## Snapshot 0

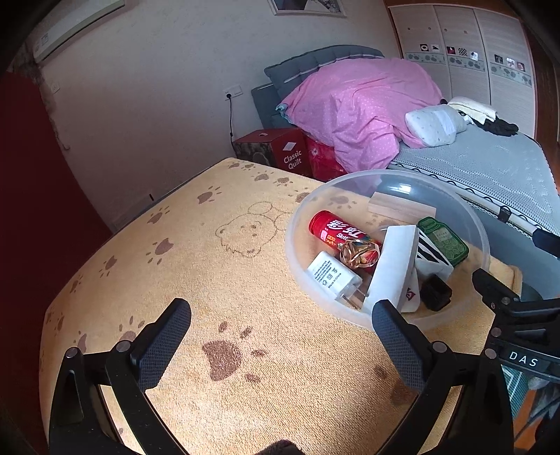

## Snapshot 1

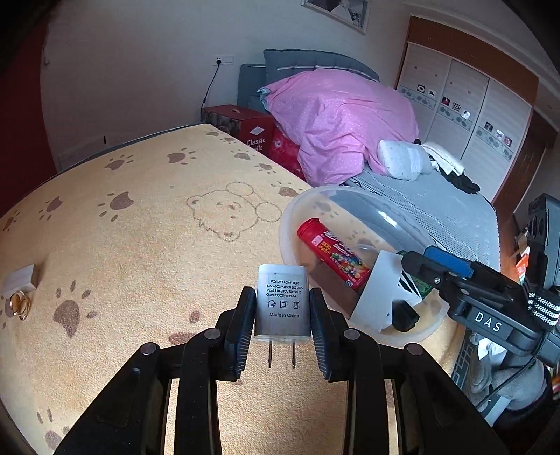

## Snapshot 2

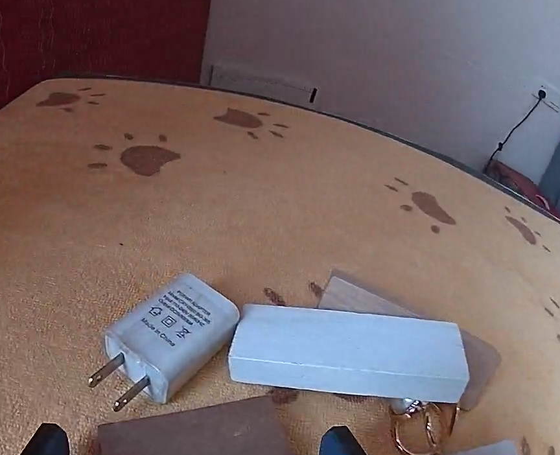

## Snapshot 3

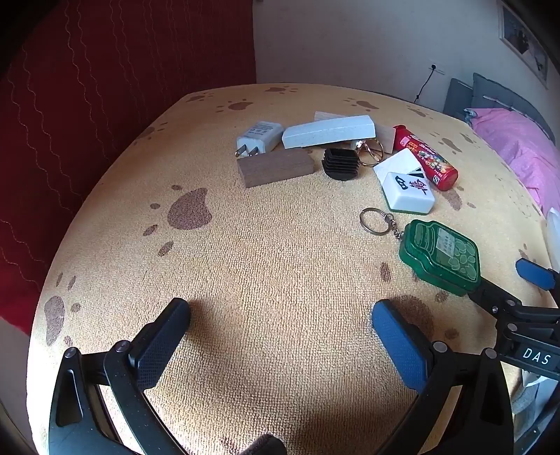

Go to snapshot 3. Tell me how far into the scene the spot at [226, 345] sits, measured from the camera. 3.8 inches
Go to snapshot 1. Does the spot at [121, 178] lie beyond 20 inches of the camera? No
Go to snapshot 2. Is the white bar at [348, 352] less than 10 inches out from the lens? Yes
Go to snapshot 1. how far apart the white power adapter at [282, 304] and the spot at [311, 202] 8.9 inches
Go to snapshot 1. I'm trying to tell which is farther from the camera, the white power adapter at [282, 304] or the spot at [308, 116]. The spot at [308, 116]
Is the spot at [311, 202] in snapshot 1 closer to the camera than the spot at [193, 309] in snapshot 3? No
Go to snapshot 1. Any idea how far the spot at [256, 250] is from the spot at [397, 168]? 47.7 inches
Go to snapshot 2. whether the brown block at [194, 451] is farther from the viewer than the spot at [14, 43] No
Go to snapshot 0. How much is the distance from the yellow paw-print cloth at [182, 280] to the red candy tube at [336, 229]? 8.0 inches
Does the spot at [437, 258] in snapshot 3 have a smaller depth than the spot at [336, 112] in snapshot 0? Yes
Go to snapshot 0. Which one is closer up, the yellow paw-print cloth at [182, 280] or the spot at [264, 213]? The yellow paw-print cloth at [182, 280]
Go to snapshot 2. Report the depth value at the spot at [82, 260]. 6.7 inches
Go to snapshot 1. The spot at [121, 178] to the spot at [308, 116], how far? 43.8 inches
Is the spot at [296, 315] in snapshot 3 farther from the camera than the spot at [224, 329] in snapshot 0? No
